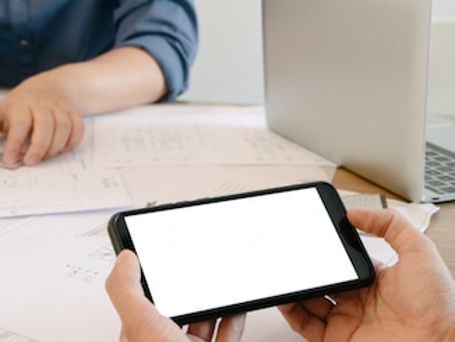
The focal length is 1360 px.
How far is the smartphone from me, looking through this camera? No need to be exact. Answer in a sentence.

Relative to the camera, the smartphone sits at a depth of 81 cm.

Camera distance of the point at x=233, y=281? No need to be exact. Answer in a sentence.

From the look of it, the point at x=233, y=281 is 80 cm from the camera.

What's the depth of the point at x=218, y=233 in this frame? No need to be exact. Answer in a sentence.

The camera sees the point at x=218, y=233 at a depth of 81 cm.

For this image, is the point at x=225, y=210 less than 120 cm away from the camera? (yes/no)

yes

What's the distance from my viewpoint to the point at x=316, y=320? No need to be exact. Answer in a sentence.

Seen from the camera, the point at x=316, y=320 lies at a depth of 82 cm.

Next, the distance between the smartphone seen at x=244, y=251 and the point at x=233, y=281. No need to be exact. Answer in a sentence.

Measured in 3D, the distance from the smartphone seen at x=244, y=251 to the point at x=233, y=281 is 2 cm.

